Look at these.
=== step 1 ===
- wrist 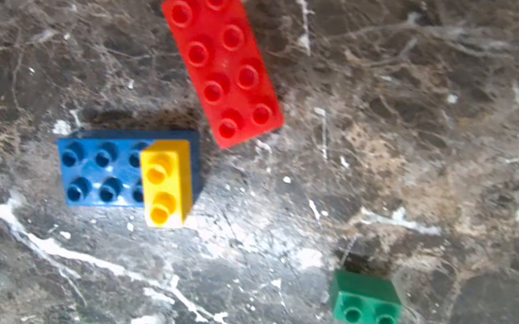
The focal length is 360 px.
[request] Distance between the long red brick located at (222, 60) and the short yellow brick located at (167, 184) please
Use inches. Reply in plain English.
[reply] Looks like 2.1 in.
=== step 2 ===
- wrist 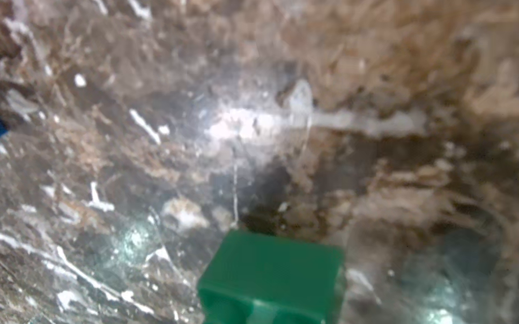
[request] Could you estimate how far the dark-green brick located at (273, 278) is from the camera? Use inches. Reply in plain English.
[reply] It's 3.3 in away.
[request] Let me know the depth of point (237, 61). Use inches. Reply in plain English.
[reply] Estimated at 2.9 in.
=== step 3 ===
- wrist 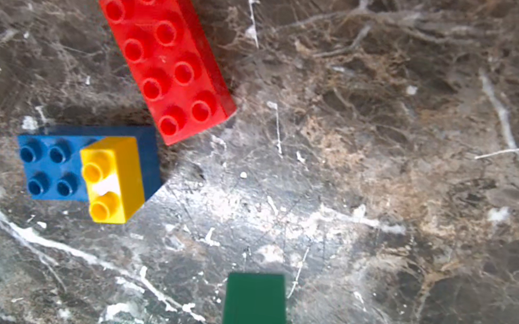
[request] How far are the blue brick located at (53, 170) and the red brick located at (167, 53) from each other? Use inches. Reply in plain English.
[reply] Approximately 3.3 in.
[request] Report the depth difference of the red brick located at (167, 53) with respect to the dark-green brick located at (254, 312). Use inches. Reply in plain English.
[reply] The red brick located at (167, 53) sits 2.4 in further back.
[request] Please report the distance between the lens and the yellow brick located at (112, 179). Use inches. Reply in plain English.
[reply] Roughly 6.0 in.
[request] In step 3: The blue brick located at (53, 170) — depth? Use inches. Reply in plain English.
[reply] 7.0 in.
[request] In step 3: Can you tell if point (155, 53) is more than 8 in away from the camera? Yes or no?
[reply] No
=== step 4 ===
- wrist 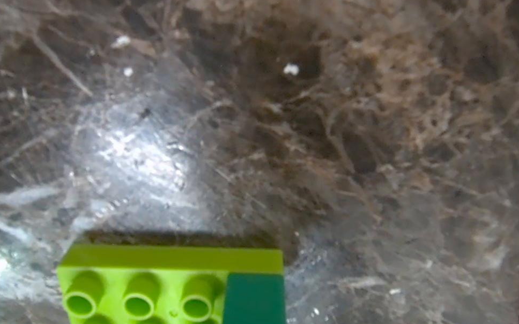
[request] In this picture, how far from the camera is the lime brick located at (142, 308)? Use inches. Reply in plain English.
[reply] 4.0 in, roughly.
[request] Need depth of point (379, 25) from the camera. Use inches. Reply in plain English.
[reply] Its depth is about 3.2 in.
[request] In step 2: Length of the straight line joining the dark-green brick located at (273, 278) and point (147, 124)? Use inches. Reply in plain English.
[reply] It comes to 1.9 in.
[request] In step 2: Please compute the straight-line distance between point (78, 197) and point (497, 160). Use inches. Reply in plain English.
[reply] ~4.8 in
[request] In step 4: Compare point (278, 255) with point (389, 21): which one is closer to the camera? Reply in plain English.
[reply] Point (389, 21) is in front.
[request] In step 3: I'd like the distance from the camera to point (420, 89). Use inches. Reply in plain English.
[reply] I'd estimate 6.2 in.
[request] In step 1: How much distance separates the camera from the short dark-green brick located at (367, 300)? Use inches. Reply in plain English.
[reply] About 7.1 in.
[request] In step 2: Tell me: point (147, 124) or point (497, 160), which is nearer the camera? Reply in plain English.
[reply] That would be point (497, 160).
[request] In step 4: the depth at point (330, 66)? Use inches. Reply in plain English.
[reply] It's roughly 3.4 in from the lens.
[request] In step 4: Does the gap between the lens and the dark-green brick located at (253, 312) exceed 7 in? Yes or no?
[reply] No
